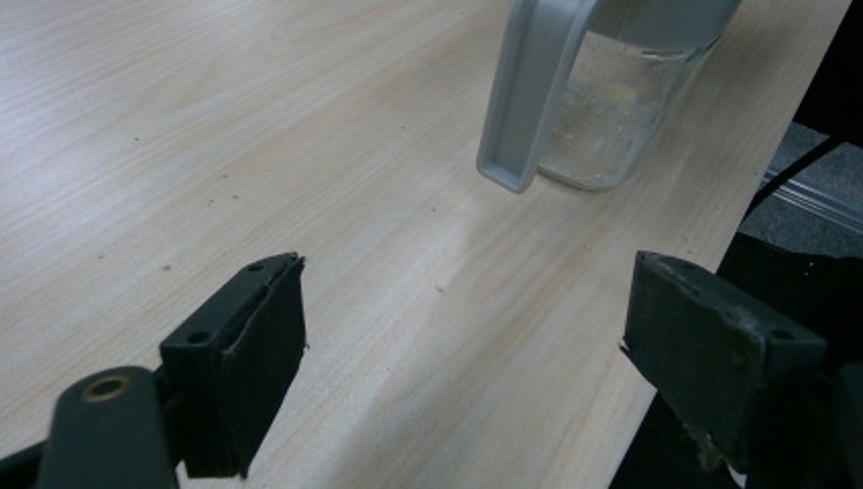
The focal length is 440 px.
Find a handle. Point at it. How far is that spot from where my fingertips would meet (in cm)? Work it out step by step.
Where the fingertips would meet: pixel (469, 274), depth ≈ 11.4 cm
Handle: pixel (546, 25), depth ≈ 12.6 cm
Forward = object depth - fingertip depth = 12.6 - 11.4 = 1.2 cm
Right of the fingertips ≈ 2.3 cm
Down from the fingertips ≈ -7.0 cm
Total distance = √(forward² + right² + down²) = √(1.2² + 2.3² + (-7.0)²) = 7.5 cm
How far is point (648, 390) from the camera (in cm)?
14.7
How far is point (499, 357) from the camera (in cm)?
15.2
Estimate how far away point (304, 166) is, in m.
0.199
